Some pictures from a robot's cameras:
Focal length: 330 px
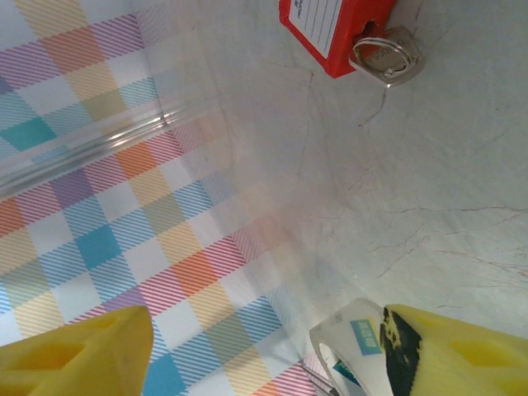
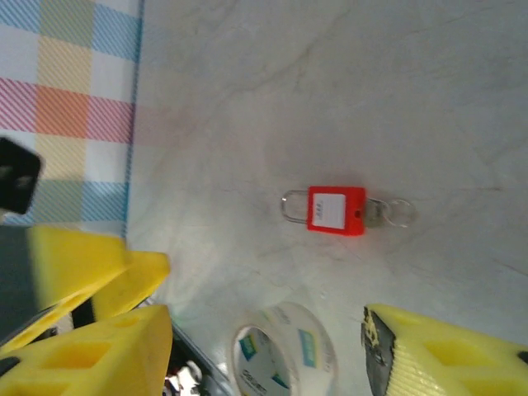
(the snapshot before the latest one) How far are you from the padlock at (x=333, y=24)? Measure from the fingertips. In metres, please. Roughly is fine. 0.11
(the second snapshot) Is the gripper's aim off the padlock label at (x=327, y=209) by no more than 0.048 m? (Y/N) N
